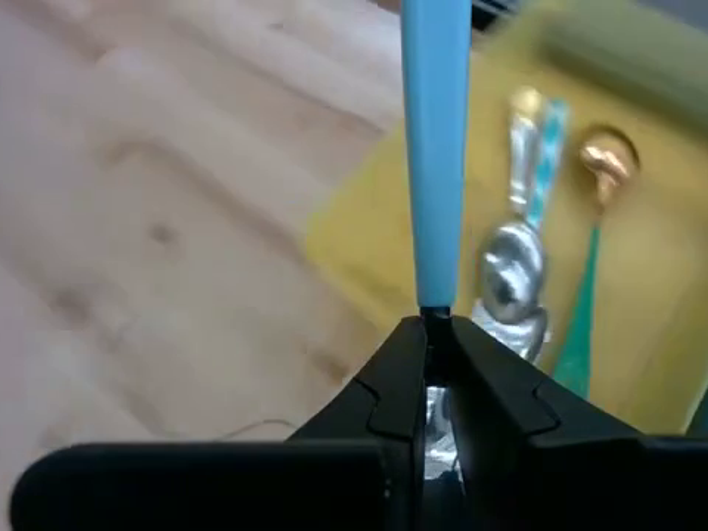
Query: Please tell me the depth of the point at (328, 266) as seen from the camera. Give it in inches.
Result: 10 inches
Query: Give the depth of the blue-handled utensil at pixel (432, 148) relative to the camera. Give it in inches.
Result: 4 inches
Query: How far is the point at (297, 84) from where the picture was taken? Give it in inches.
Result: 15 inches
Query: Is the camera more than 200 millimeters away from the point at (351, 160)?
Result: yes
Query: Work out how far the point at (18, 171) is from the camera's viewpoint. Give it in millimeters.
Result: 355 millimeters
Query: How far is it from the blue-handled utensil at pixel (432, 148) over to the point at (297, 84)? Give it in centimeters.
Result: 30 centimeters
